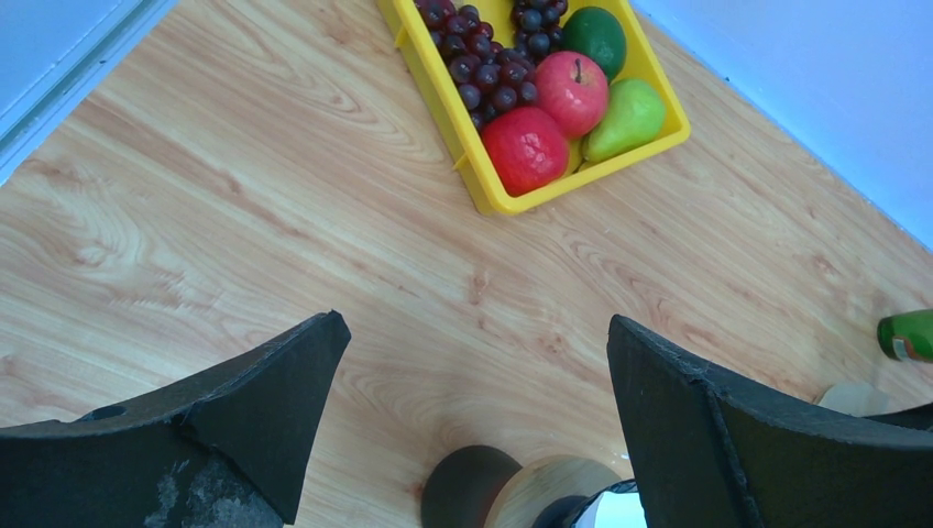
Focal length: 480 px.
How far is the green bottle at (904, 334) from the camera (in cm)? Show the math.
Actual size ≈ 5.9 cm
Edges: (904, 314), (904, 360)
Apparent size = 360 − 314 = 46 px
Distance = focal length × actual size ÷ apparent size = 480 × 5.9 ÷ 46 = 61.6 cm
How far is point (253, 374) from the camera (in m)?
0.094
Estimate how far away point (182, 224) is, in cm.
34.0
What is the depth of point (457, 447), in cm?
38.3
